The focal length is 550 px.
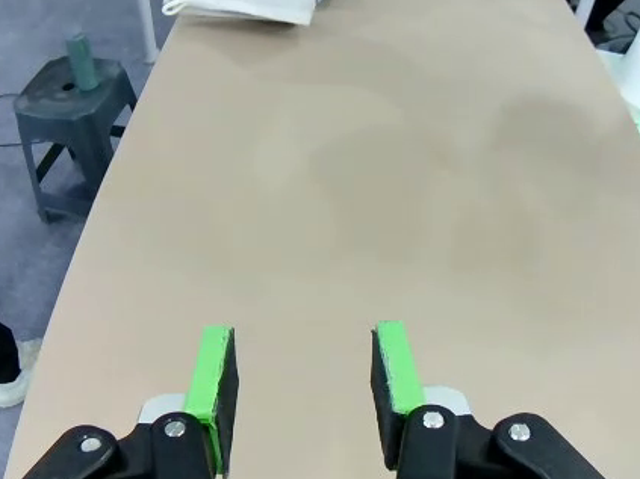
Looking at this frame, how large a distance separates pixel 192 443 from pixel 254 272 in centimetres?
34.9

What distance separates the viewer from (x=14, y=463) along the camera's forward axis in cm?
33.1

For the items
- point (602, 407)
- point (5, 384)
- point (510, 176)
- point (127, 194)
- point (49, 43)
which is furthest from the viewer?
point (49, 43)

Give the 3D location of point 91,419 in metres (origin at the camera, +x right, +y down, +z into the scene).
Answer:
(-0.163, 0.132, 0.360)

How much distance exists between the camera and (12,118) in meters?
1.853

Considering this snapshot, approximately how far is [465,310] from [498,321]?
0.029m

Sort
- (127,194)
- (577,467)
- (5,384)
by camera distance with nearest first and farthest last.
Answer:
(577,467) < (127,194) < (5,384)

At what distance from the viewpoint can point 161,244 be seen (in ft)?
1.505

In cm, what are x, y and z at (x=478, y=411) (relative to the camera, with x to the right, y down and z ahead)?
(11.7, 12.8, 38.2)

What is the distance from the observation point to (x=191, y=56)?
63.1 cm

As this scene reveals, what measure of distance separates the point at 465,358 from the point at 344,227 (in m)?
0.155

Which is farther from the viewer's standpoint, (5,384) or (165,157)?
(5,384)

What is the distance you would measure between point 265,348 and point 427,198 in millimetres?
210

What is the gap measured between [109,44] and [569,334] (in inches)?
89.26

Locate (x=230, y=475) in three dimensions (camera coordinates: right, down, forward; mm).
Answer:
(-59, 160, 345)

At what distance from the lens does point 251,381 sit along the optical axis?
1.276 ft

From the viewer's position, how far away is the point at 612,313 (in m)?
0.438

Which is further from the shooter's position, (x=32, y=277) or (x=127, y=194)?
(x=32, y=277)

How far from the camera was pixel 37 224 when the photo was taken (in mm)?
1561

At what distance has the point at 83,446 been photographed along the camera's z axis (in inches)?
3.69

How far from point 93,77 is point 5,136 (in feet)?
2.534

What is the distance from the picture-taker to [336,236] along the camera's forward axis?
0.473 meters
